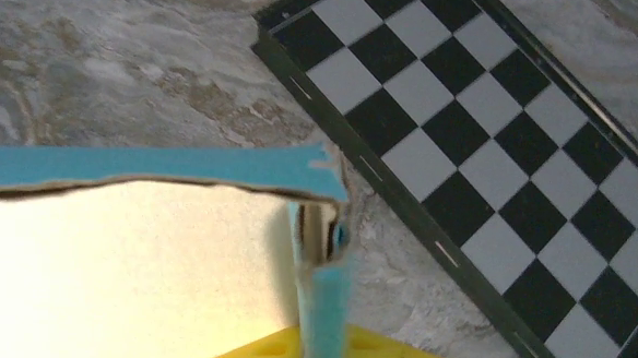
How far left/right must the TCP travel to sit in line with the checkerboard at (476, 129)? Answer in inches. 4.7 inches right, roughly.
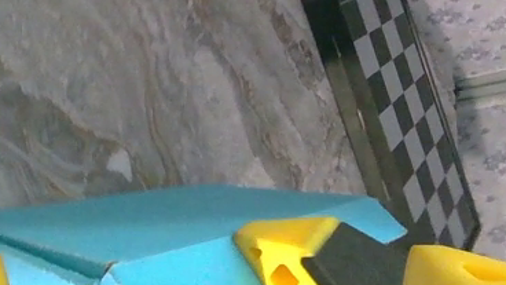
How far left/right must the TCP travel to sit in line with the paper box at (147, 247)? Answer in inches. 0.8 inches left, roughly.
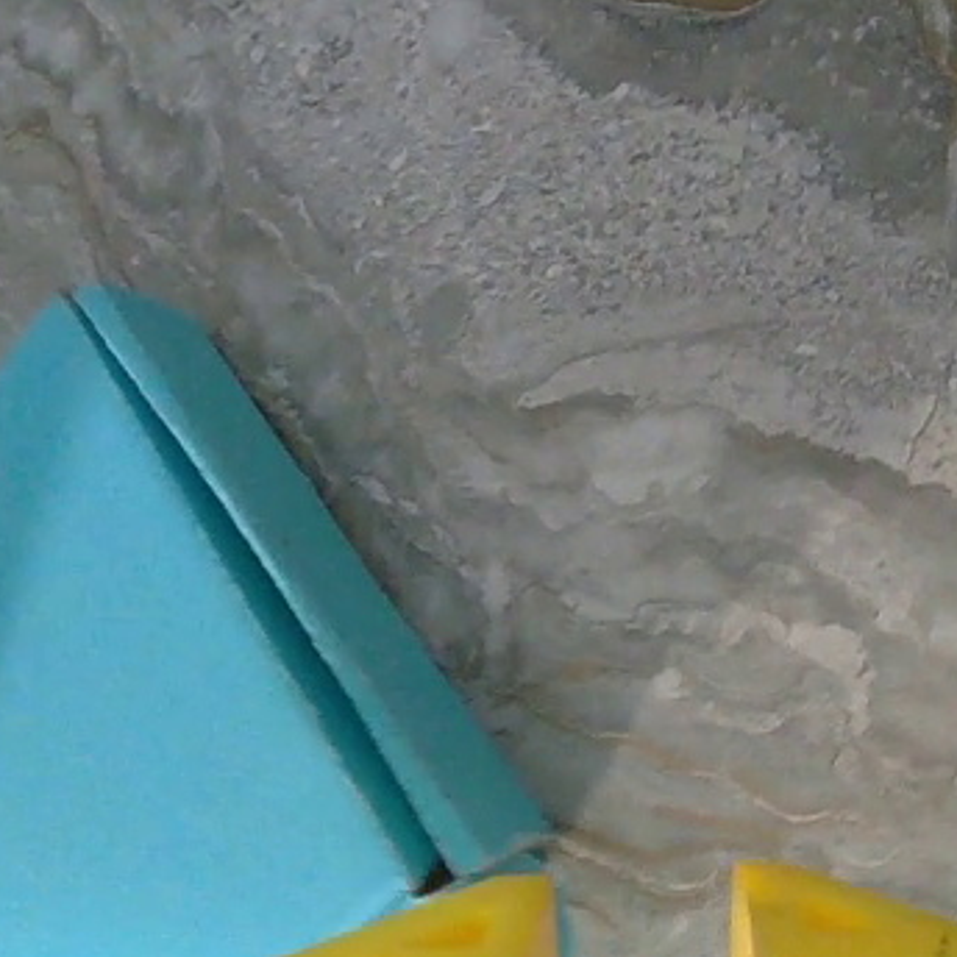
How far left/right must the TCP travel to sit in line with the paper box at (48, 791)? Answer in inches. 4.1 inches left, roughly.
